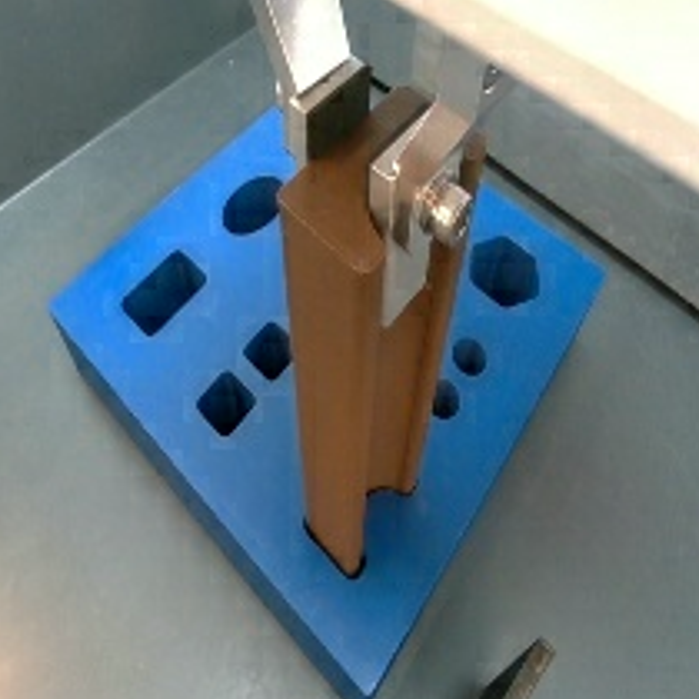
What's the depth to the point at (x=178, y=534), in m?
0.278
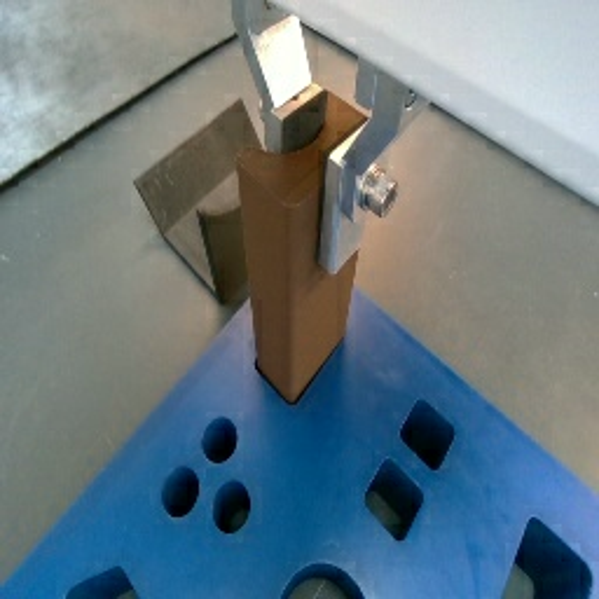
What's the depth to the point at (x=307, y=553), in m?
0.171
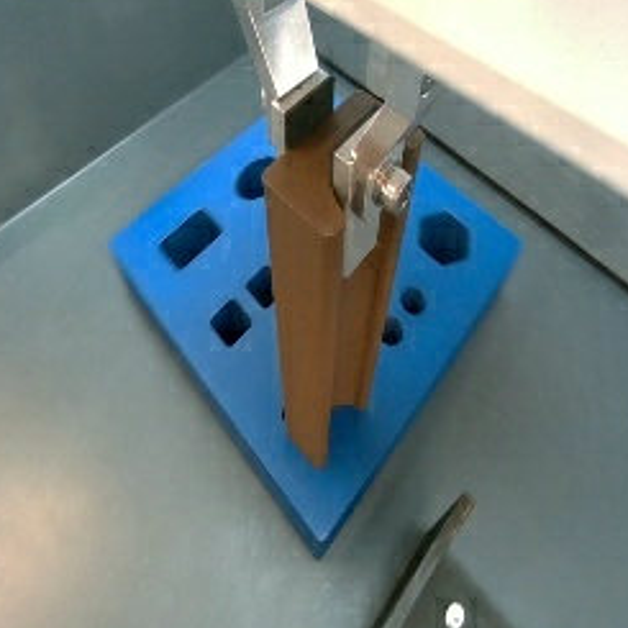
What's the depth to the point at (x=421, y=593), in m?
0.253
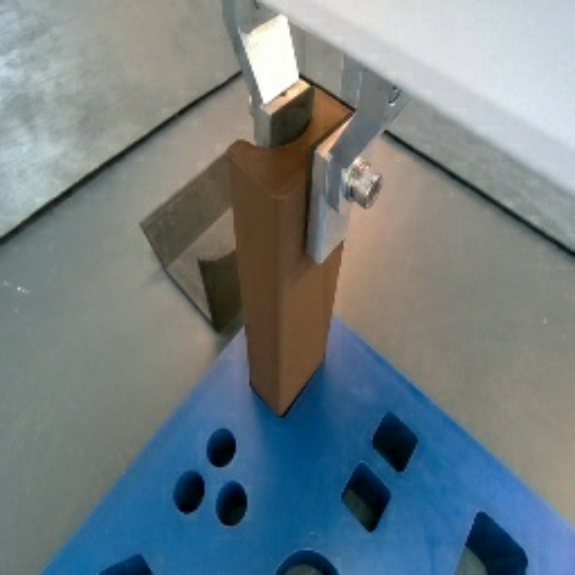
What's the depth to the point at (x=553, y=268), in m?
0.342
